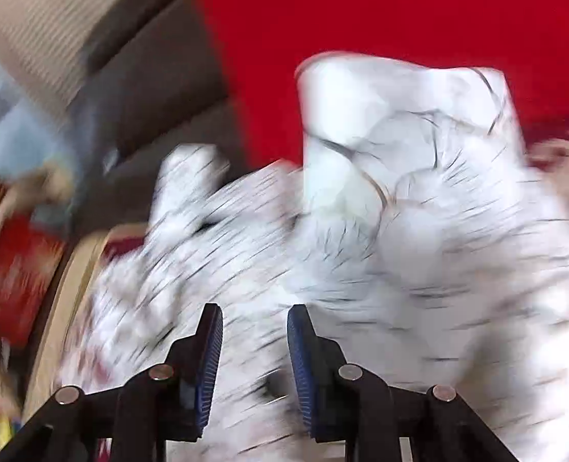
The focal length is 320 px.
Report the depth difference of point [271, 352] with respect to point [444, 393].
194 mm more distance.
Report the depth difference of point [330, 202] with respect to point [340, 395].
164 mm more distance.
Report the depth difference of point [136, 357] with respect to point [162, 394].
238 mm more distance.
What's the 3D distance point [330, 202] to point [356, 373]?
Approximately 172 mm.
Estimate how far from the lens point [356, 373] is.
Roughly 78 mm from the viewpoint.
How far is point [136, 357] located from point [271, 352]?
167 mm
